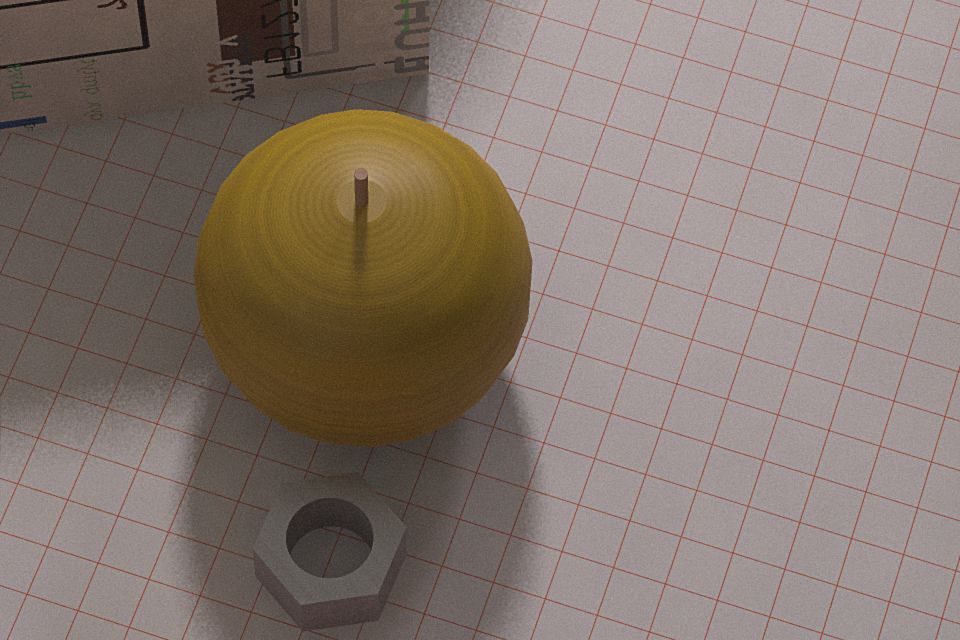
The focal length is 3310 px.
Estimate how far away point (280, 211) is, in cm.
61.3
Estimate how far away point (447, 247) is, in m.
0.611
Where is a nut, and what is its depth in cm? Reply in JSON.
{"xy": [321, 511], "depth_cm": 63.9}
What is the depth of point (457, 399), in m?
0.624
